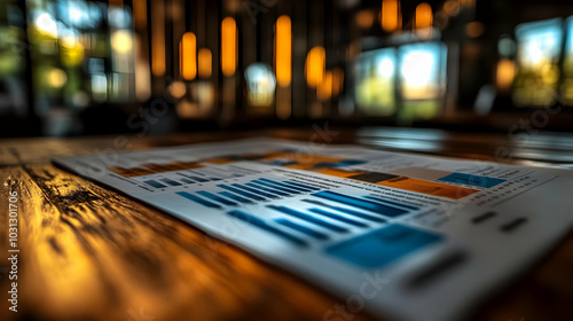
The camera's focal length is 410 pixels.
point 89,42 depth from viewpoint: 7.0 feet.
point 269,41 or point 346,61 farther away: Point 346,61.
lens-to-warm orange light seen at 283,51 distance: 7.6 feet.
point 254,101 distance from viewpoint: 7.6 feet.
